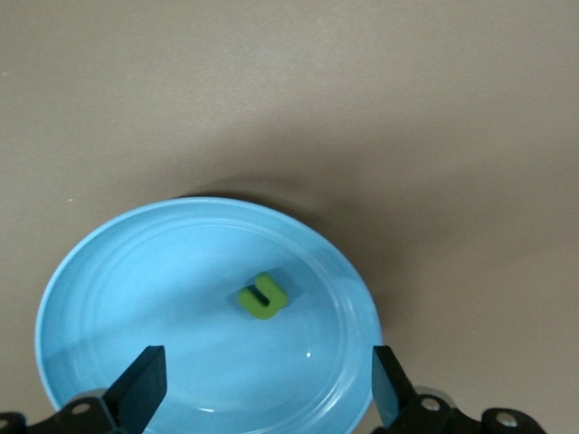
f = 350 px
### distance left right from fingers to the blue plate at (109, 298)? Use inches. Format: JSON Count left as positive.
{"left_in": 3.9}

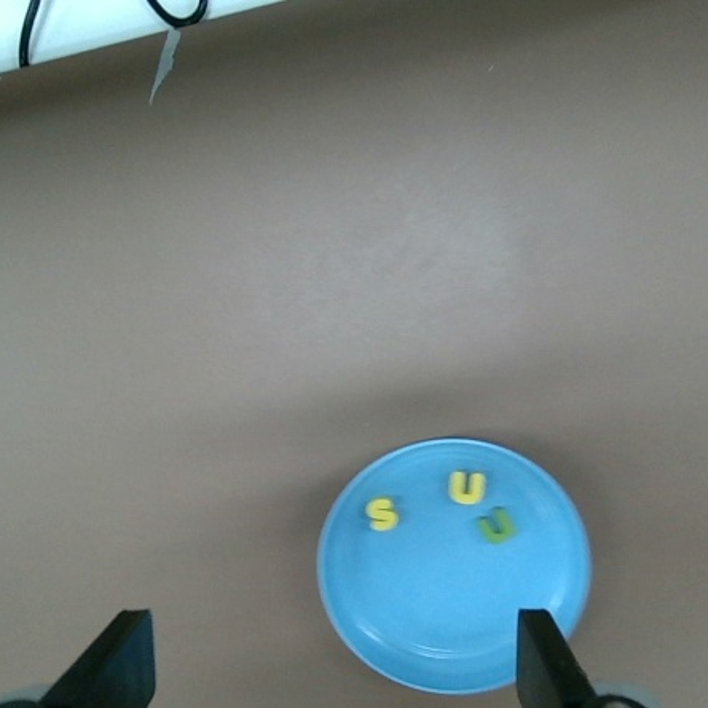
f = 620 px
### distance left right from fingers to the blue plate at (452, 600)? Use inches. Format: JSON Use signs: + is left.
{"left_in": -2.7}

